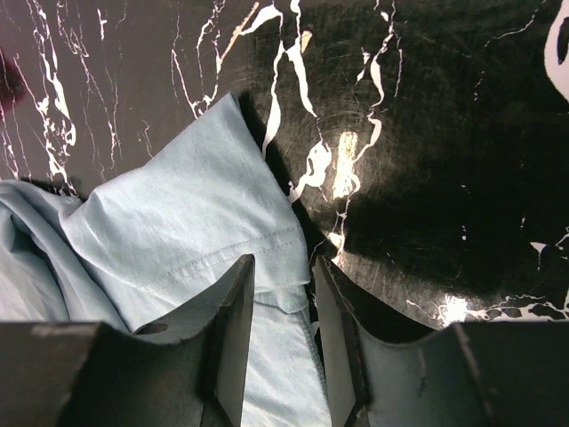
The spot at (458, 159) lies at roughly 11.9 cm from the camera.
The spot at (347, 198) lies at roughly 14.8 cm from the camera.
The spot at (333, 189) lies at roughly 15.0 cm from the camera.
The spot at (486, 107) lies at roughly 10.9 cm from the camera.
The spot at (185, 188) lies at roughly 17.8 cm from the camera.
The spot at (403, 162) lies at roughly 13.0 cm from the camera.
